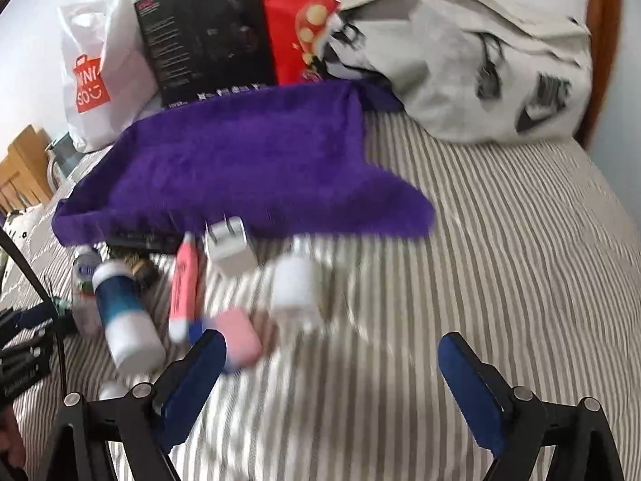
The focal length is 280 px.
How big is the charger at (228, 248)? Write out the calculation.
Physical size ≈ 3.7 cm
Edges: (218, 222), (239, 275)
Size in pixels = √((239 - 218)² + (275 - 222)²) = 57 px
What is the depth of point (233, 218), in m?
0.177
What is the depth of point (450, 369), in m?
0.092
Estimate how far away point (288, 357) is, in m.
0.143
